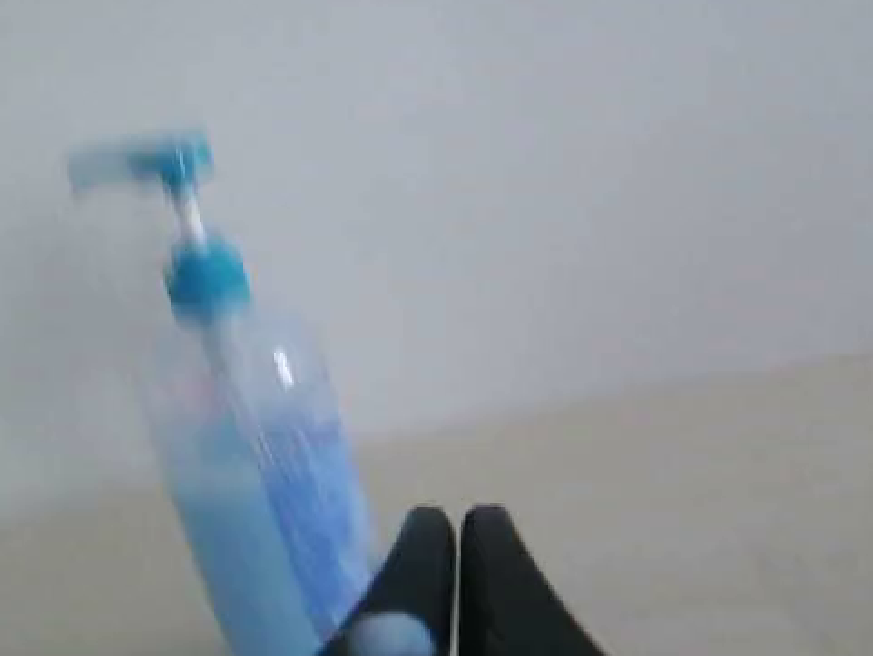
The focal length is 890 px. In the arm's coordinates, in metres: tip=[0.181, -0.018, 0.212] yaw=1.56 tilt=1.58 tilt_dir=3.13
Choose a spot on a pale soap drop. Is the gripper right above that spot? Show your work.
Pale soap drop: at (394, 646)
Spot straight below the gripper: below the picture
Gap right in the picture ≈ -0.003 m
Gap up in the picture ≈ -0.035 m (measured parallel to the ground, though from here the point appears above the landing spot)
Picture right, in the arm's axes = (cos(yaw), sin(yaw)) = (cos(1.56), sin(1.56)) = (0.011, 1.000)
Picture up, in the arm's axes = (-sin(yaw), cos(yaw)) = (-1.000, 0.011)
Move = gap right × picture right + gap up × picture up = -0.003 × (0.011, 1.000) + (-0.035) × (-1.000, 0.011) = (0.035, -0.003) m
Goal = tip + move = (0.181, -0.018) + (0.035, -0.003) = (0.216, -0.021) m
Length of the move = √(0.035² + (-0.003)²) = 0.035 m
Lined up (within 0.02 m)? 0.035 ≥ 0.02, so no
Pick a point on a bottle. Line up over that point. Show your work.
Bottle: at (249, 496)
Spot straight below the gripper: below the picture
Gap right in the picture ≈ -0.122 m
Gap up in the picture ≈ 0.244 m
Picture right, in the arm's axes = (cos(yaw), sin(yaw)) = (cos(1.56), sin(1.56)) = (0.011, 1.000)
Picture up, in the arm's axes = (-sin(yaw), cos(yaw)) = (-1.000, 0.011)
Move = gap right × picture right + gap up × picture up = -0.122 × (0.011, 1.000) + 0.244 × (-1.000, 0.011) = (-0.245, -0.119) m
Goal = tip + move = (0.181, -0.018) + (-0.245, -0.119) = (-0.064, -0.137) m
Length of the move = √((-0.245)² + (-0.119)²) = 0.272 m
Already lined up (within 0.02 m)? 0.272 ≥ 0.02, so no
